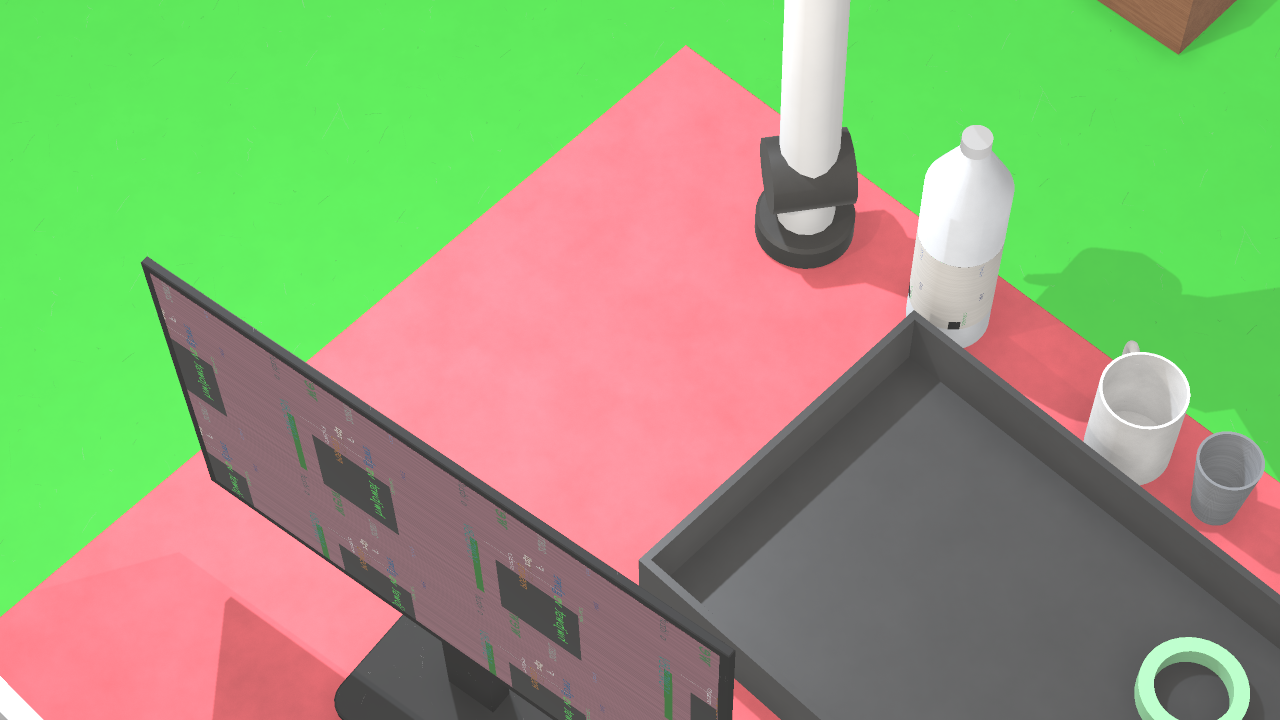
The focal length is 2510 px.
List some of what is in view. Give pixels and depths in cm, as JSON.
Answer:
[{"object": "cup", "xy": [1224, 476], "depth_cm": 251.3}, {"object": "mug", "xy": [1141, 403], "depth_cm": 255.8}]

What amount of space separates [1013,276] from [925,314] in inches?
45.04

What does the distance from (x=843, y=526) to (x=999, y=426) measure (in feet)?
0.65

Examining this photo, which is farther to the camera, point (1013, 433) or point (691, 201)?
point (691, 201)

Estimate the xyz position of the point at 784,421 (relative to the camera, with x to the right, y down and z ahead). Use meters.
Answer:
(0.149, 0.063, 2.580)

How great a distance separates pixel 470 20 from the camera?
156.12 inches

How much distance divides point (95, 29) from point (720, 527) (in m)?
1.87

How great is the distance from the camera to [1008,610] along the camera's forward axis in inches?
96.85

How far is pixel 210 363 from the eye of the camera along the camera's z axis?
2.16 metres

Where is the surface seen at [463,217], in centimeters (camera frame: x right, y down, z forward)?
(-26.5, -21.4, 376.5)

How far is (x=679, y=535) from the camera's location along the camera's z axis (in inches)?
95.72

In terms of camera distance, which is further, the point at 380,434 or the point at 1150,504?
the point at 1150,504

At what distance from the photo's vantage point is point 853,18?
3.96 metres

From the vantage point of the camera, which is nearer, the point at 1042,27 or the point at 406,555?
the point at 406,555

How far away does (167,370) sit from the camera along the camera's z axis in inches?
142.89

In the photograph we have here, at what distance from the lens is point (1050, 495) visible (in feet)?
8.29

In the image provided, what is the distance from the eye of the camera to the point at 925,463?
254.8 cm

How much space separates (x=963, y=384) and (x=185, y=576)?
809 millimetres
